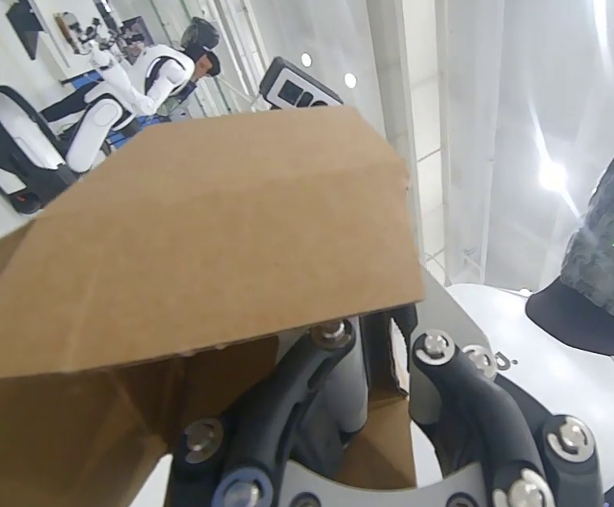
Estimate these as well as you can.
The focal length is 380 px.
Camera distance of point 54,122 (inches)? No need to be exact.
Somewhere near 105 in.
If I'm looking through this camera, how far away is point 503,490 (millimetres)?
Estimated at 56 mm.
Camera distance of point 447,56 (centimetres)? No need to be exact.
Around 498 cm.
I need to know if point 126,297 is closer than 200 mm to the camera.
Yes.
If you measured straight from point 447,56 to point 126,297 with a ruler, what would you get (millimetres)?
Looks like 5990 mm.
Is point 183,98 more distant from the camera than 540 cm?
No.
